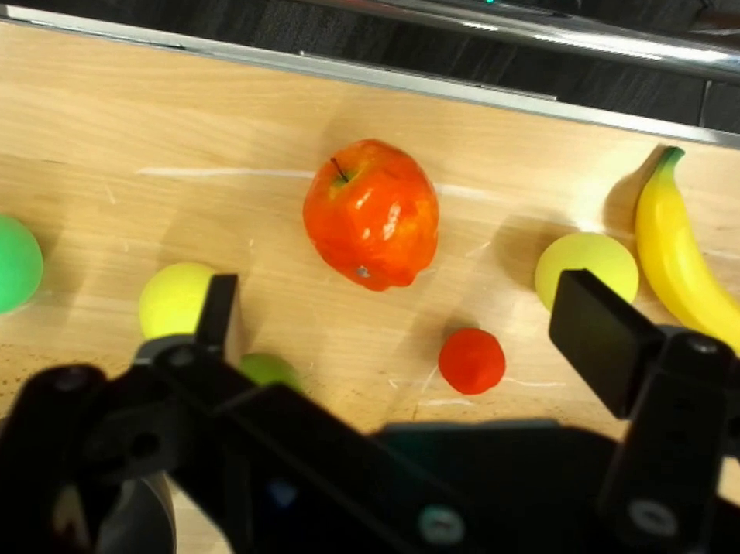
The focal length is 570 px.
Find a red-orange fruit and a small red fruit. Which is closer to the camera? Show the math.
Red-orange fruit: pixel (372, 214), depth ≈ 29.7 cm
Small red fruit: pixel (473, 360), depth ≈ 37.6 cm
Comparison: 29.7 < 37.6
Answer: red-orange fruit
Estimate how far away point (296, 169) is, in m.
0.361
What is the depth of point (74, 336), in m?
0.387
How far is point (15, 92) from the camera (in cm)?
33.2
